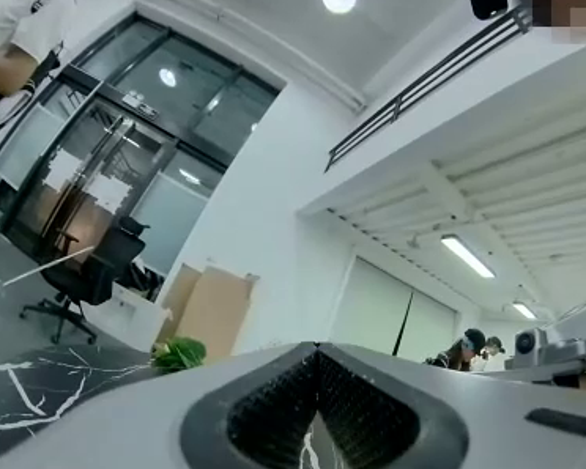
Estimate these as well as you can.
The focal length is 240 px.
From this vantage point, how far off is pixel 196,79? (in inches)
Relative to the camera, pixel 196,79 sits at a depth of 146.6 in.
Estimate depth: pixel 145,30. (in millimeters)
The camera sees pixel 145,30 at a depth of 3402 mm.
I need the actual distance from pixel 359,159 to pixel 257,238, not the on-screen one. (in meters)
Between pixel 359,159 and pixel 257,238, the distance is 1.756 m.
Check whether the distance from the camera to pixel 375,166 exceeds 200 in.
no
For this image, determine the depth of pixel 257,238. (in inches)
Seen from the camera, pixel 257,238 lies at a depth of 130.0 in.
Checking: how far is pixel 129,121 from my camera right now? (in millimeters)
Looking through the camera, pixel 129,121 is about 3133 mm away.
